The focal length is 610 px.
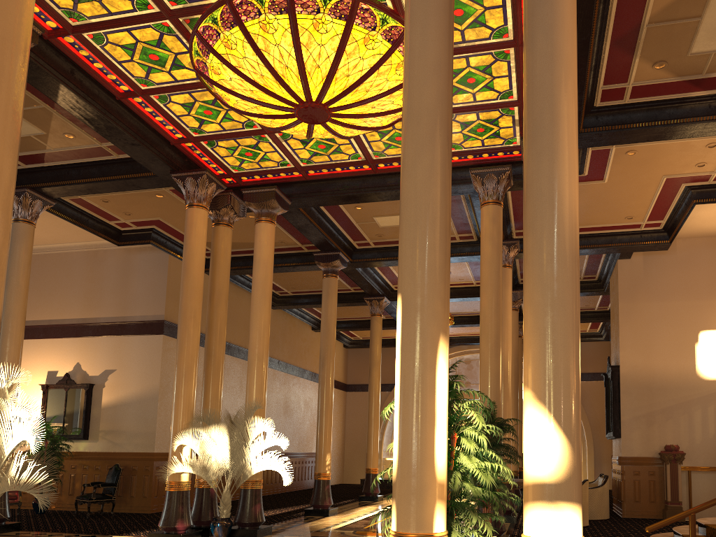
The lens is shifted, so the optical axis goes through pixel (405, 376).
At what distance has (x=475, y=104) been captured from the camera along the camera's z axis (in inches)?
331

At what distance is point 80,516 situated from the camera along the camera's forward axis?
41.7ft

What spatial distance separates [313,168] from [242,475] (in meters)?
5.22

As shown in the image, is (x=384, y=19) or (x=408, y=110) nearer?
(x=408, y=110)

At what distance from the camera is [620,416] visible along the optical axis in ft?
45.2

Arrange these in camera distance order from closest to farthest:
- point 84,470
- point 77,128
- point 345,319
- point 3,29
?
point 3,29
point 77,128
point 84,470
point 345,319

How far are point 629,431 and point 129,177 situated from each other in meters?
11.3

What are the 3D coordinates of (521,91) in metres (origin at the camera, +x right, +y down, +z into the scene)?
(1.46, -3.75, 7.99)

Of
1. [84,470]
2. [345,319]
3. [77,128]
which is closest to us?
[77,128]

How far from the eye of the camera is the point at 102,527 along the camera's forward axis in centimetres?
1095

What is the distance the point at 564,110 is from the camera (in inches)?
152

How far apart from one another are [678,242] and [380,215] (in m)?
6.94

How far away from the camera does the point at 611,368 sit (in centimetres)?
1393

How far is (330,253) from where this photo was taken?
1376 cm

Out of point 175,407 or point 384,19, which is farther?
point 175,407

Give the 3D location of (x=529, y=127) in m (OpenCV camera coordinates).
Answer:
(0.78, -1.61, 3.93)

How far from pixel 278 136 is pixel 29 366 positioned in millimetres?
9402

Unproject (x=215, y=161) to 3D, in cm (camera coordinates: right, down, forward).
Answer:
(-319, -355, 1005)

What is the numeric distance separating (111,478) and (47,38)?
8765 mm

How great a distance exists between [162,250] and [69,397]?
13.2ft

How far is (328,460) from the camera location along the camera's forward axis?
13402 millimetres

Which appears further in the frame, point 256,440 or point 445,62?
point 256,440

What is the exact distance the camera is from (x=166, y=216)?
41.4 ft
